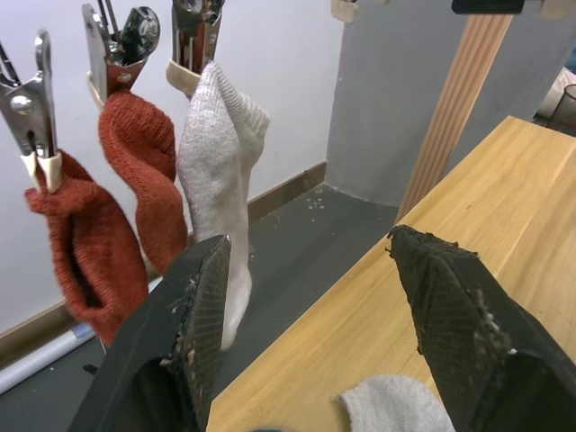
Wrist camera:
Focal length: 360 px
From the camera, how far is the point at (444, 157), in m? A rough figure will do.

Approximately 0.53 metres.

Work out how far the point at (319, 359) is from the point at (125, 74). I need it in m. A rough figure will do.

It's about 0.21 metres.

How far is the point at (494, 314) away from the point at (526, 295), in m? A rough figure will do.

Roughly 0.29 metres.

Note to self: check how much farther the point at (319, 359) is from the camera than the point at (494, 314). I need it in m. A rough figure will do.

Something like 0.19 metres.

The point at (445, 278) to the point at (444, 157), how far, in m? A rough figure will do.

I'd say 0.51 metres.

The point at (445, 278) — depth, in m? A rough figure will do.

Looks like 0.07 metres.

What's the front-to-back distance from the point at (125, 74) to the point at (323, 306), relative to the camera, in m? A rough figure will do.

By about 0.13 metres.

